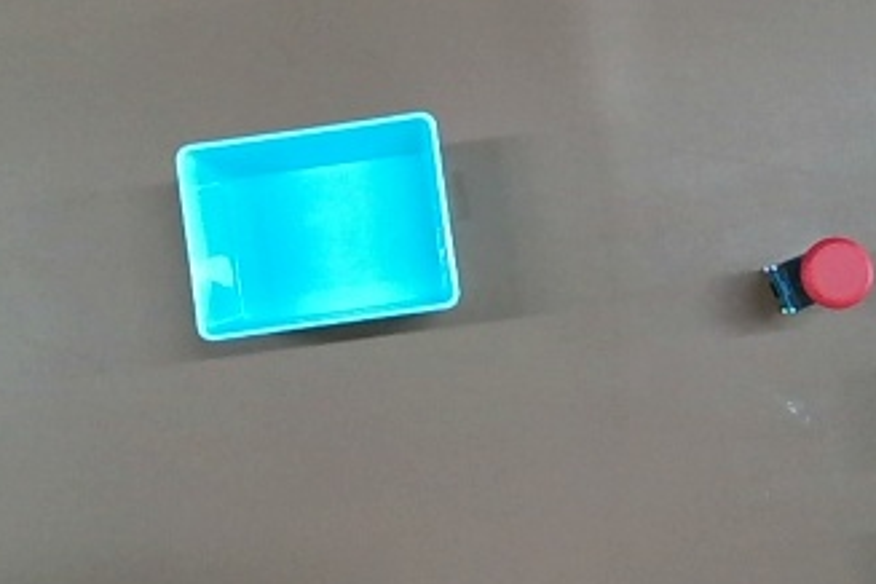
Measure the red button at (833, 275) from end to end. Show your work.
Actual span ≈ 3.8 cm
Edges: (808, 288), (870, 257)
Apparent span = √((870 − 808)² + (288 − 257)²) = 69 px
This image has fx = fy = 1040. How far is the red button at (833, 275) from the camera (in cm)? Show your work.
Distance = focal length × actual span / apparent span = 1040 × 3.8 / 69 = 57.3 cm
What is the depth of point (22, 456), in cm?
63.1
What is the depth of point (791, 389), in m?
0.627
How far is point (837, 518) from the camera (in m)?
0.624
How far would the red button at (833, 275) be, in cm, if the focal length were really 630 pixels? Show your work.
Distance = focal length × actual span / apparent span = 630 × 3.8 / 69 = 34.7 cm
